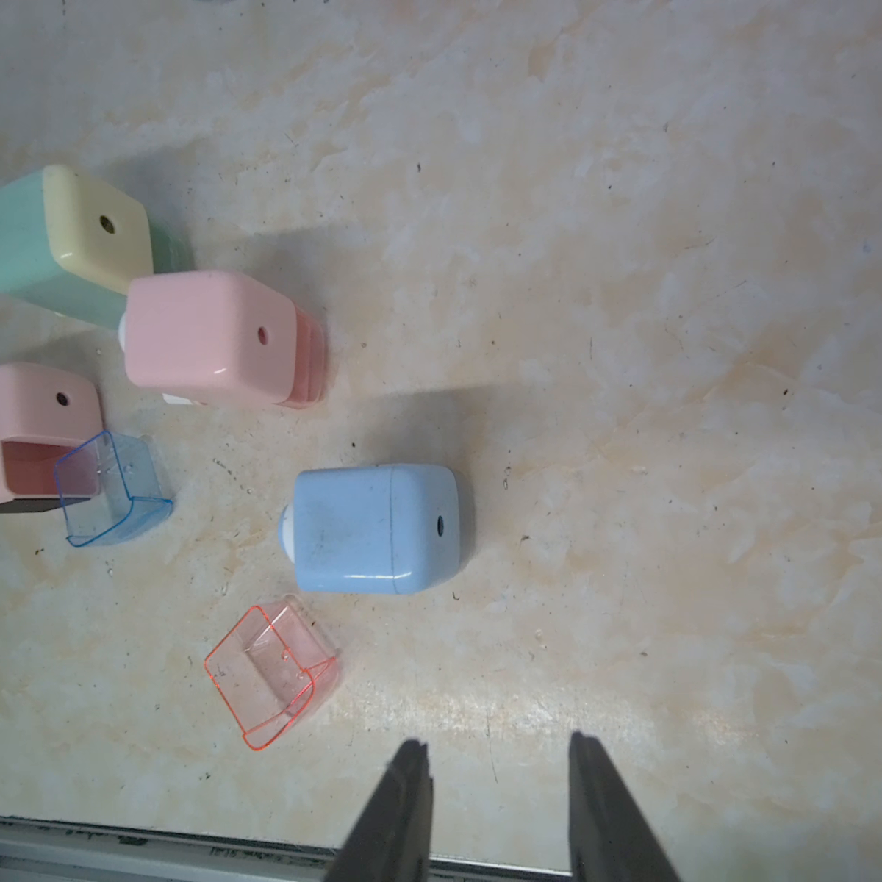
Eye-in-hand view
Lining my fingers up with the small pink sharpener located at (221, 341) takes a sideways move of thirteen centimetres left.
The side-to-side move that centers the gripper on the pale blue sharpener located at (368, 531) is six centimetres left.
Aiming the end effector at the small pink sharpener located at (221, 341) requires, in the camera image, a move up.
Moving straight along its axis, the tool tip reaches the level of the small pink sharpener located at (221, 341) after seventeen centimetres.
